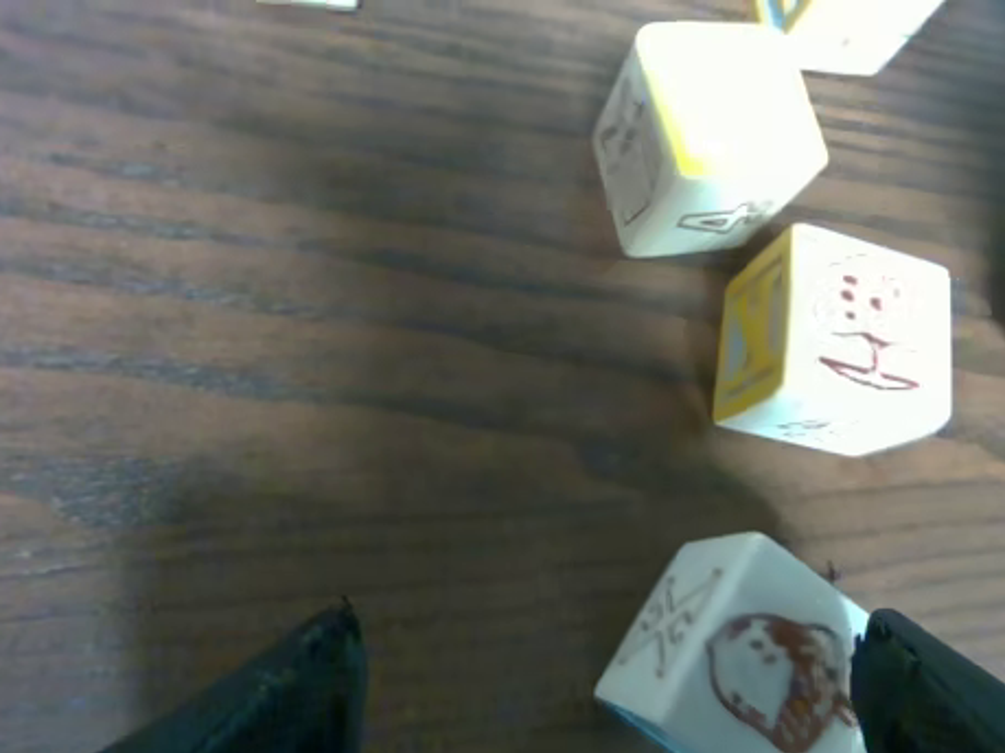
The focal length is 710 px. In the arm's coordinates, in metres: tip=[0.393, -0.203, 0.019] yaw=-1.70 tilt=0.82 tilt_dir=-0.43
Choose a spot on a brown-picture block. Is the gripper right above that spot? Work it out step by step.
Brown-picture block: at (749, 659)
Where the gripper would land: (555, 642)
Gap right in the picture ≈ 0.020 m
Gap up in the picture ≈ -0.001 m
Picture right, in the arm's axes = (cos(yaw), sin(yaw)) = (cos(-1.70), sin(-1.70)) = (-0.129, -0.992)
Picture up, in the arm's axes = (-sin(yaw), cos(yaw)) = (0.992, -0.129)
Move = gap right · picture right + gap up · picture up = 0.020 · (-0.129, -0.992) + (-0.001) · (0.992, -0.129) = (-0.004, -0.020) m
Goal = tip + move = (0.393, -0.203) + (-0.004, -0.020) = (0.389, -0.223) m
Length of the move = √((-0.004)² + (-0.020)²) = 0.02040 m
Lined up (within 0.02 m)? 0.02040 ≥ 0.02, so no
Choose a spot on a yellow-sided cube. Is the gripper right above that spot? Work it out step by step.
Yellow-sided cube: at (837, 338)
Where the gripper would land: (555, 642)
Gap right in the picture ≈ 0.039 m
Gap up in the picture ≈ 0.049 m
Picture right, in the arm's axes = (cos(yaw), sin(yaw)) = (cos(-1.70), sin(-1.70)) = (-0.129, -0.992)
Picture up, in the arm's axes = (-sin(yaw), cos(yaw)) = (0.992, -0.129)
Move = gap right · picture right + gap up · picture up = 0.039 · (-0.129, -0.992) + 0.049 · (0.992, -0.129) = (0.044, -0.045) m
Goal = tip + move = (0.393, -0.203) + (0.044, -0.045) = (0.437, -0.248) m
Length of the move = √(0.044² + (-0.045)²) = 0.063 m
Lined up (within 0.02 m)? 0.063 ≥ 0.02, so no
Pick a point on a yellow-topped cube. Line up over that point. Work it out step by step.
Yellow-topped cube: at (706, 132)
Where the gripper would land: (555, 642)
Gap right in the picture ≈ 0.015 m
Gap up in the picture ≈ 0.084 m
Picture right, in the arm's axes = (cos(yaw), sin(yaw)) = (cos(-1.70), sin(-1.70)) = (-0.129, -0.992)
Picture up, in the arm's axes = (-sin(yaw), cos(yaw)) = (0.992, -0.129)
Move = gap right · picture right + gap up · picture up = 0.015 · (-0.129, -0.992) + 0.084 · (0.992, -0.129) = (0.081, -0.026) m
Goal = tip + move = (0.393, -0.203) + (0.081, -0.026) = (0.474, -0.229) m
Length of the move = √(0.081² + (-0.026)²) = 0.085 m
Already lined up (within 0.02 m)? 0.085 ≥ 0.02, so no
